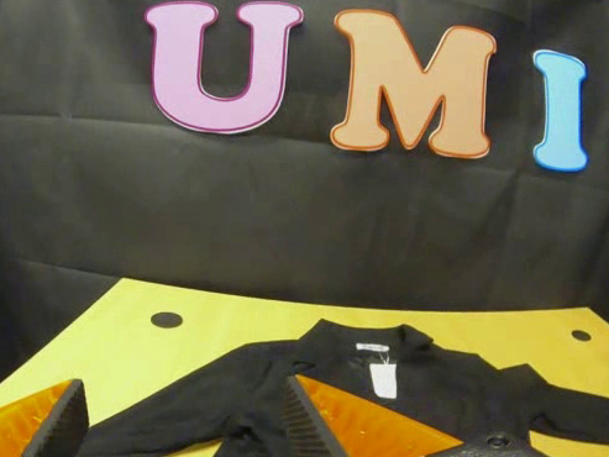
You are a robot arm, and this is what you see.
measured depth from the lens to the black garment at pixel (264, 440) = 33.4 cm
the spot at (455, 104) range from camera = 68.8 cm
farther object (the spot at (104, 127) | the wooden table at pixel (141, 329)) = the spot at (104, 127)
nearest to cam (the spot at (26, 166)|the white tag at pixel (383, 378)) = the white tag at pixel (383, 378)
